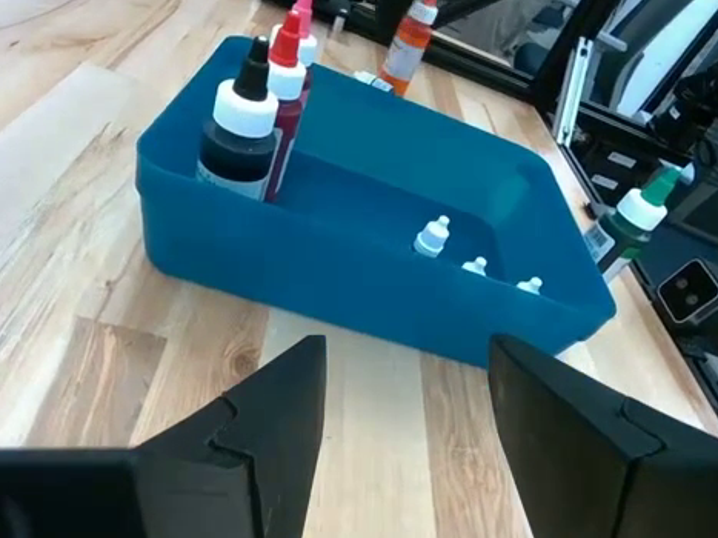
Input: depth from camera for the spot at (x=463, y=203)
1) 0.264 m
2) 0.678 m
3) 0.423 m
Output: 3)
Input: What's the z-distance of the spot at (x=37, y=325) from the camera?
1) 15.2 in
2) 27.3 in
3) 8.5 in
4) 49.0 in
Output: 3)
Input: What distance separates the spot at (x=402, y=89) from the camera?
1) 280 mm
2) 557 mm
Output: 2)
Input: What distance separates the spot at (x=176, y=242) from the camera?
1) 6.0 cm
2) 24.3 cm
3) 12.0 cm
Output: 2)
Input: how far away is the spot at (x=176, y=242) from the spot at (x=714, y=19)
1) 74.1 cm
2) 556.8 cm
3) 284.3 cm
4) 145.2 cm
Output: 3)
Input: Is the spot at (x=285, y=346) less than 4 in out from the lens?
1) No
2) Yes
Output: 1)
